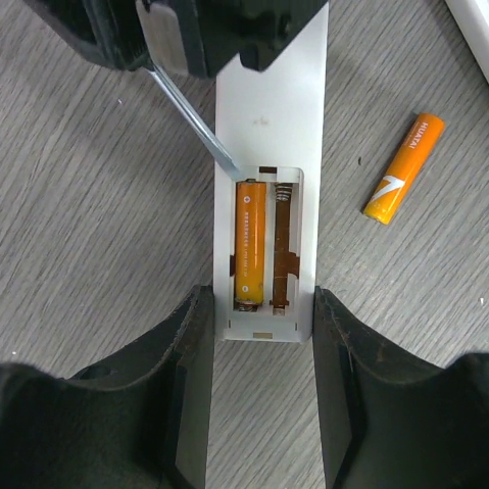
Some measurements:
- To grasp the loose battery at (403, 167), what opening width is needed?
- From the image, the width of the loose battery at (403, 167) is estimated at 1.0 cm.
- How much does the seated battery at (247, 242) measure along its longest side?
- In real life, the seated battery at (247, 242) is about 4.5 cm long.
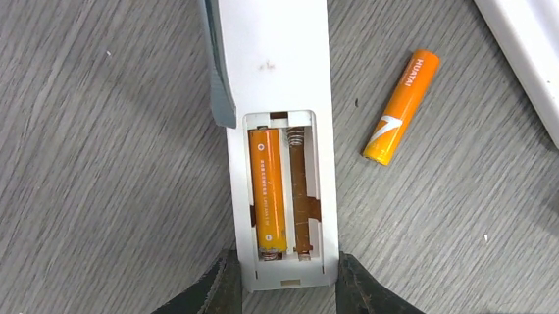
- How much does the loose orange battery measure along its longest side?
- In real life, the loose orange battery is about 4.3 cm long.
